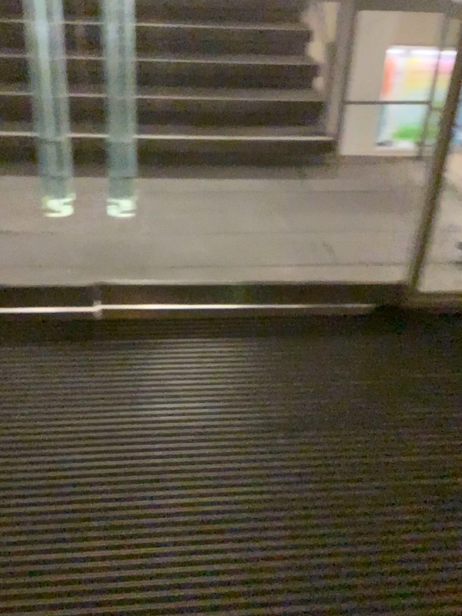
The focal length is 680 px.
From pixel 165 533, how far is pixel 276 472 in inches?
15.2

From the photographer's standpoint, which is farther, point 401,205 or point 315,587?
point 401,205

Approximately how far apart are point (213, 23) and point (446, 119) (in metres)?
2.72

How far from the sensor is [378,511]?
1840 millimetres

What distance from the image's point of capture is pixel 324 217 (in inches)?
142

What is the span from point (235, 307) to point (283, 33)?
2831 mm

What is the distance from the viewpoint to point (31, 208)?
3522 millimetres

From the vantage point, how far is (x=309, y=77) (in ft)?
15.5

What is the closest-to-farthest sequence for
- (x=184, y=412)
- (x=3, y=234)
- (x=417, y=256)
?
(x=184, y=412) → (x=417, y=256) → (x=3, y=234)

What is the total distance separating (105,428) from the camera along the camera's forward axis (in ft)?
6.79

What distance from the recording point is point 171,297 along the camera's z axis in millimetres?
2731

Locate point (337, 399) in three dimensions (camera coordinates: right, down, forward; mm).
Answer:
(353, 304, 2261)

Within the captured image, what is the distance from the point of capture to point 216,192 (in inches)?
152

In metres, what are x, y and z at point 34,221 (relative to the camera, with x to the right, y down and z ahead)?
(-0.98, -0.43, 3.39)

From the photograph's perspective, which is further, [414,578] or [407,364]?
[407,364]

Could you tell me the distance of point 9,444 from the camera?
6.49 feet

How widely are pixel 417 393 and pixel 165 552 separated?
42.0 inches

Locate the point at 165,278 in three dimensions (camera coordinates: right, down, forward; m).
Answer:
(-0.28, -0.12, 2.87)

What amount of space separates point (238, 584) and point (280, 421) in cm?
63

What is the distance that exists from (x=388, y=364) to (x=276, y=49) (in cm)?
305

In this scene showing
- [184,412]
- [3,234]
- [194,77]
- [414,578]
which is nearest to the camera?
[414,578]

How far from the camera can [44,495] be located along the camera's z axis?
182 centimetres

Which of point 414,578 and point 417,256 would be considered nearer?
point 414,578
